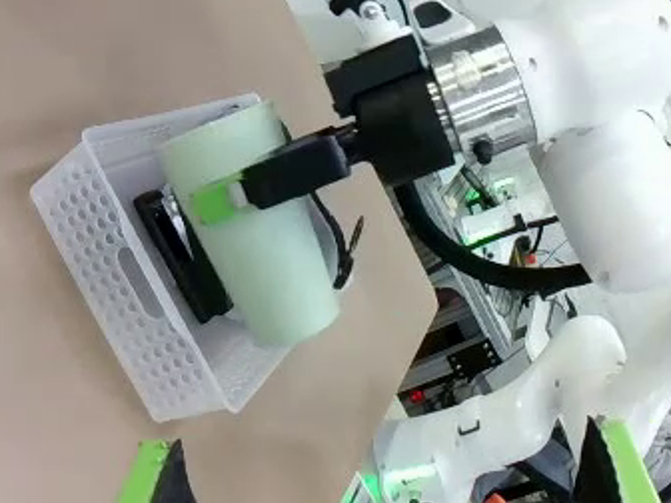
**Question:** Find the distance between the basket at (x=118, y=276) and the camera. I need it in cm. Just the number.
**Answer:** 47.4

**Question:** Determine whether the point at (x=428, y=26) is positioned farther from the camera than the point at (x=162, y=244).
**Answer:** No

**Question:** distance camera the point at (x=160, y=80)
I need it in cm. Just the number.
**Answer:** 70.4

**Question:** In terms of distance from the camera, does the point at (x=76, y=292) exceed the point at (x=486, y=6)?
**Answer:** No

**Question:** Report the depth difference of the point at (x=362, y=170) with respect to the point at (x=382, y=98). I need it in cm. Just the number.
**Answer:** 71.6

